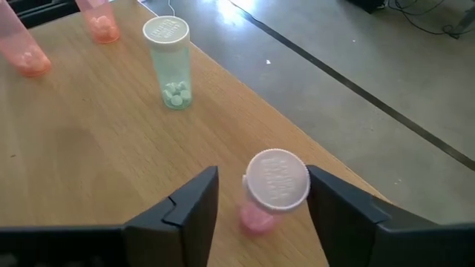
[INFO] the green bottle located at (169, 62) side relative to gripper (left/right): Left.
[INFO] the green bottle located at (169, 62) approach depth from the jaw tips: 5.7 centimetres.
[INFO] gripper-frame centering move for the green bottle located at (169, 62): Left: 5.5 centimetres, then up: 4.5 centimetres.
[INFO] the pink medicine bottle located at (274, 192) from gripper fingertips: 1.7 centimetres.
